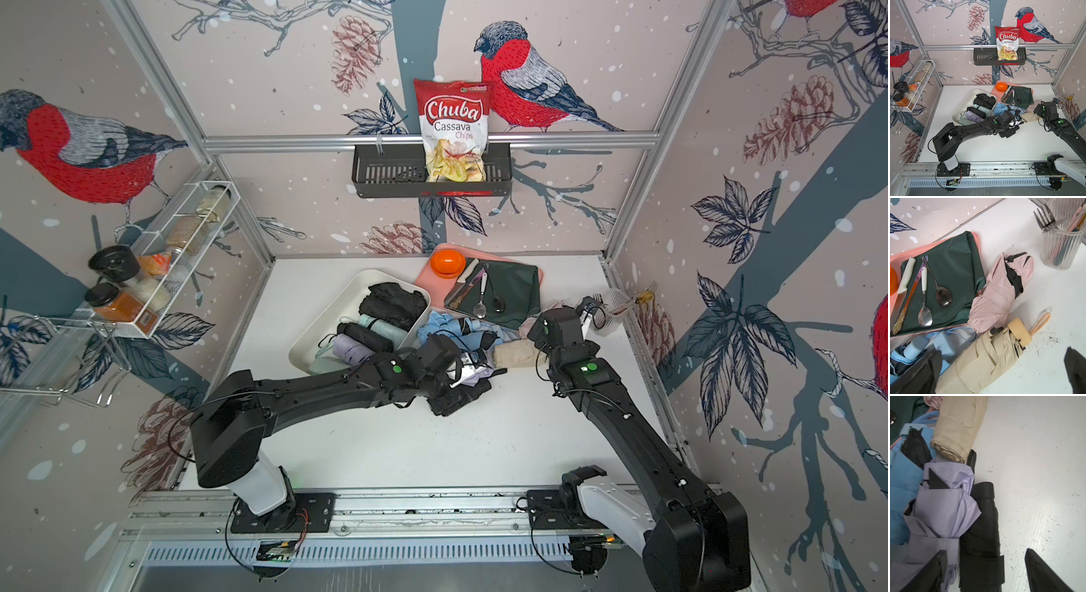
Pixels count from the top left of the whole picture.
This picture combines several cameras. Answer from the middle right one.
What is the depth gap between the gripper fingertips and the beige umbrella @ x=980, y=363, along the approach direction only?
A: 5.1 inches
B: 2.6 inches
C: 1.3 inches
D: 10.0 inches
B
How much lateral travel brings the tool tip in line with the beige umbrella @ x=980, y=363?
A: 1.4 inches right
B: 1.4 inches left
B
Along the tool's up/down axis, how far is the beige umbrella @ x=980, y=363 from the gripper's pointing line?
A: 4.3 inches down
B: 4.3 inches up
A
